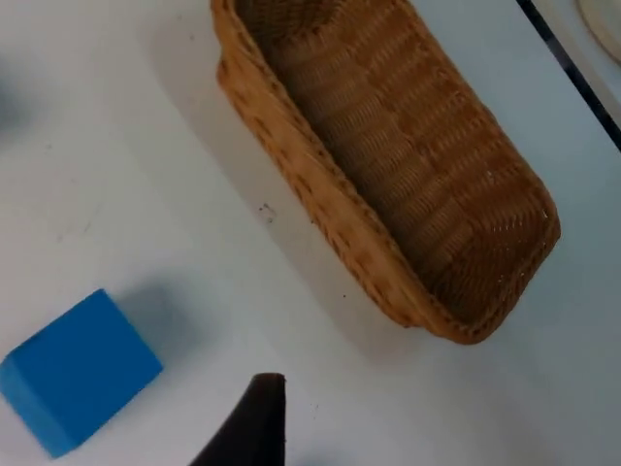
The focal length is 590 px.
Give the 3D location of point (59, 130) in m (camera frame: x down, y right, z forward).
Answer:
(-0.068, -0.152, 0.360)

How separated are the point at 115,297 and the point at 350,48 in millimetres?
312

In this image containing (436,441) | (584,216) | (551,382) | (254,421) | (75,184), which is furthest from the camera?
(584,216)

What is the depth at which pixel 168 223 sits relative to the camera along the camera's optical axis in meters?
0.374

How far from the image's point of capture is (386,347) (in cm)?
42.9

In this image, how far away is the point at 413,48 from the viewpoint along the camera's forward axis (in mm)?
504

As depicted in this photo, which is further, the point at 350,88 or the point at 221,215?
the point at 350,88

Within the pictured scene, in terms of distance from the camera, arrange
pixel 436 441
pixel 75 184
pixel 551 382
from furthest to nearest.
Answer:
pixel 551 382, pixel 436 441, pixel 75 184

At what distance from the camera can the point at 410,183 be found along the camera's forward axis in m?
0.504

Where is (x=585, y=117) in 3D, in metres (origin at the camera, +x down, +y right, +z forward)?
(-0.155, 0.334, 0.739)

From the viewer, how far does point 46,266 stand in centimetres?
32.4

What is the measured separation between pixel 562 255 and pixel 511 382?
17.3cm

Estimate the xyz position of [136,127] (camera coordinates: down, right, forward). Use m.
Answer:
(-0.076, -0.115, 0.389)

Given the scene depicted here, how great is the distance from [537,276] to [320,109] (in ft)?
0.846

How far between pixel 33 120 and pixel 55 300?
111mm

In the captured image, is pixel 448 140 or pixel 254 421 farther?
pixel 448 140

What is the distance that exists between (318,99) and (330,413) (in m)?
0.249

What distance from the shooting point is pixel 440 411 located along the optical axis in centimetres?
43.3

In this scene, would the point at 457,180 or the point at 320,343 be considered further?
the point at 457,180

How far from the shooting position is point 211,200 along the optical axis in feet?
1.305

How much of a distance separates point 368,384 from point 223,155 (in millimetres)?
188

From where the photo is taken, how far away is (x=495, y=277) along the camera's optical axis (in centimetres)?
45.0

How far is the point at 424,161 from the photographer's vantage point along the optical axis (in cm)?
52.4
